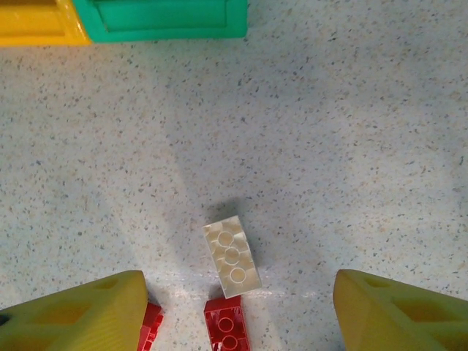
quick one: in the image, would the cream brick at column 232, row 256 go down or up to get to the red brick at column 228, row 325?
a) up
b) down

b

I'm curious, is the cream brick at column 232, row 256 wider than 20 millimeters?
a) No
b) Yes

b

